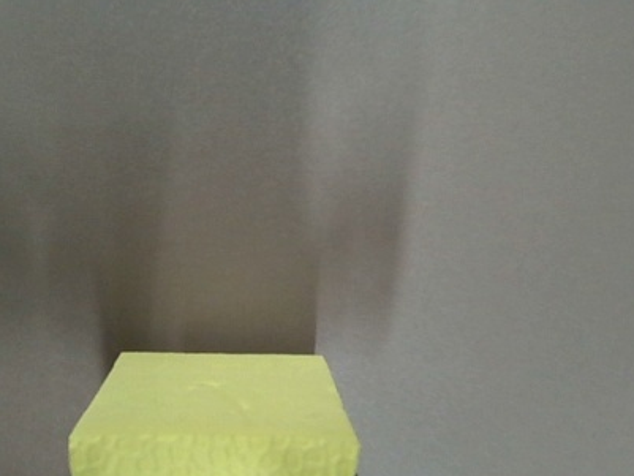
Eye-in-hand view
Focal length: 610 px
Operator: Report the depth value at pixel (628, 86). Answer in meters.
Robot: Approximately 0.191 m.
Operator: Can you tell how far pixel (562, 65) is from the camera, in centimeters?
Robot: Looks like 18.8 cm.
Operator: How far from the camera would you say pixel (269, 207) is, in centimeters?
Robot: About 18.4 cm.
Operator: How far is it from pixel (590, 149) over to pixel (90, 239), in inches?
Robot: Just about 6.0 in.
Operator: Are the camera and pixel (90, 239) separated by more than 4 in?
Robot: Yes.
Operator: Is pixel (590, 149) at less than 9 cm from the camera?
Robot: No.
